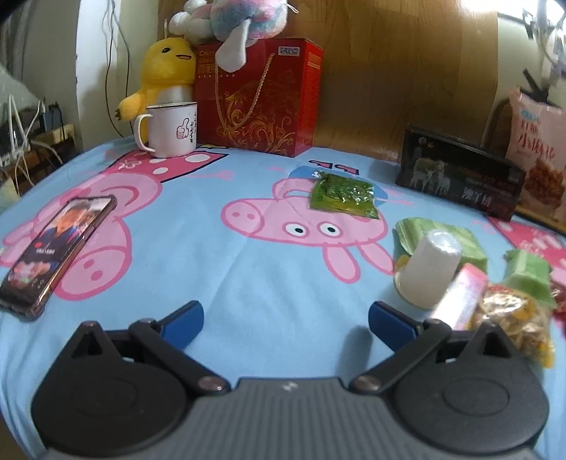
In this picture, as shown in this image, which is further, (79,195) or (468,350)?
(79,195)

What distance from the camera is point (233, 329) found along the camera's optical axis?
145 millimetres

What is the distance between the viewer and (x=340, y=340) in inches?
5.69

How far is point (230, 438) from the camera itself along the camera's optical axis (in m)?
0.042

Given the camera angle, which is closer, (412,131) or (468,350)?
(468,350)

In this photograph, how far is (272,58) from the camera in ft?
1.119

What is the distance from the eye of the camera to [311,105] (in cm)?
41.8

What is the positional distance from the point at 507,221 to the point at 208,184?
1.438 ft

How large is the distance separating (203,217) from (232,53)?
27.8 centimetres

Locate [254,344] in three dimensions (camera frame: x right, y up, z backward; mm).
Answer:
(-20, -57, -139)

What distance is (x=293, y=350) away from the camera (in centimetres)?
13.8

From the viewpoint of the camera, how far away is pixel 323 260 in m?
0.200

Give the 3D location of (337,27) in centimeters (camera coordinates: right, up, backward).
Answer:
(9.2, 42.0, -37.7)

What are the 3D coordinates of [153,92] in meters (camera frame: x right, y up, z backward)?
(-0.249, 0.275, -0.375)

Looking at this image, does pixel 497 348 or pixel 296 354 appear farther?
pixel 296 354

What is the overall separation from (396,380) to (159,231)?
0.708 feet

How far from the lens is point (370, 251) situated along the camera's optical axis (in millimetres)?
215

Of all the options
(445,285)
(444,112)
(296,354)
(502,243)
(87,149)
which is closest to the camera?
(296,354)

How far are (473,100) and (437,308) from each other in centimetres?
48.9

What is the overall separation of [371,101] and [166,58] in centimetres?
39.8

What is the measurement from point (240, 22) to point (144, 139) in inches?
10.00

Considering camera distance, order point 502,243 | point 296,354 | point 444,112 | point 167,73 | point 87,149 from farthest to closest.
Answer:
point 87,149 → point 444,112 → point 167,73 → point 502,243 → point 296,354

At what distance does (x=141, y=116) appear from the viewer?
320 millimetres
